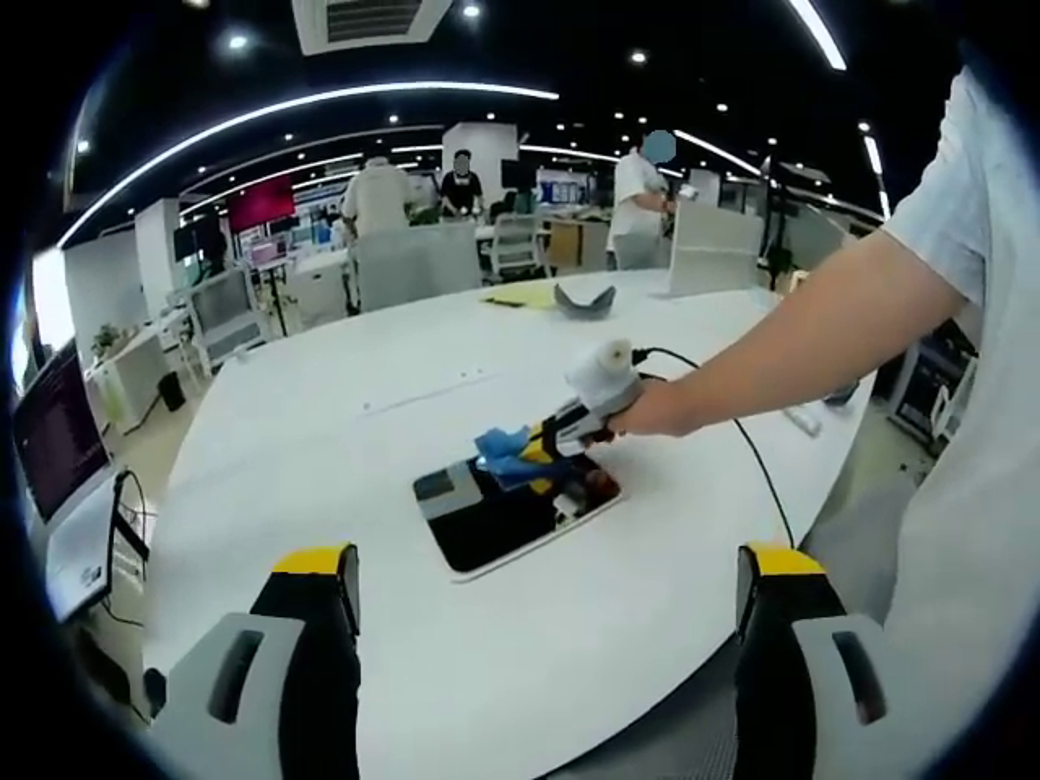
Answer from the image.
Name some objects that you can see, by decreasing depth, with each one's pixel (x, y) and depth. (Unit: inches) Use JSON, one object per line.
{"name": "computer monitor", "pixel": [520, 176], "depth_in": 136.6}
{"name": "white office chair", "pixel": [514, 246], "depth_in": 117.8}
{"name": "white office chair", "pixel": [714, 249], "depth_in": 46.6}
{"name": "yellow paper", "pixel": [537, 294], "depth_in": 44.4}
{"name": "white office chair", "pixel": [405, 265], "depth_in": 42.8}
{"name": "gray curved object", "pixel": [598, 307], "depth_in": 37.2}
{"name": "blue cloth", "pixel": [501, 450], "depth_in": 17.6}

